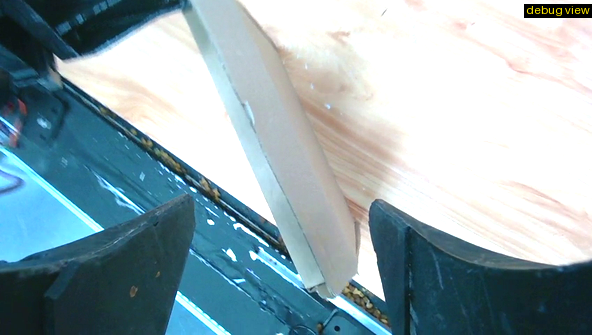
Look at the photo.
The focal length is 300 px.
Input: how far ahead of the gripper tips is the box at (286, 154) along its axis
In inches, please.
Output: 1.6
